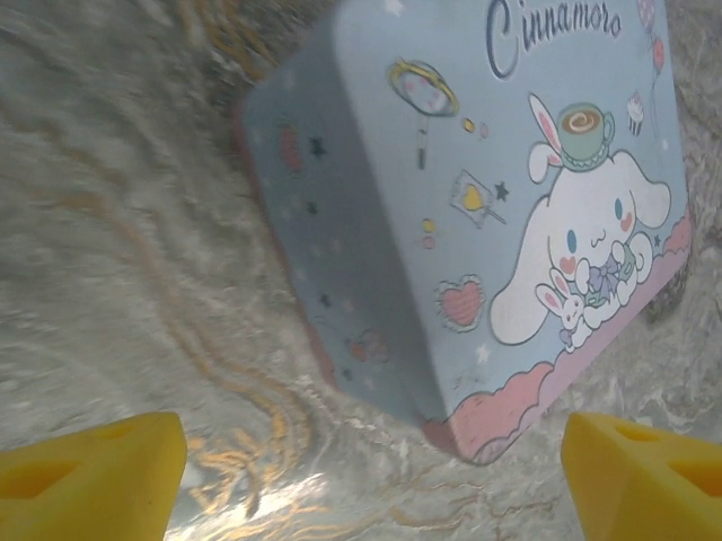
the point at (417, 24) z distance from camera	4.3 inches.
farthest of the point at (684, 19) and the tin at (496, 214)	The point at (684, 19).
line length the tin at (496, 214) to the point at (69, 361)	5.3 inches.
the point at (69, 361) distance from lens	5.2 inches.
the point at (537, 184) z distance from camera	5.4 inches.
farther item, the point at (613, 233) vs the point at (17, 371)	The point at (613, 233).
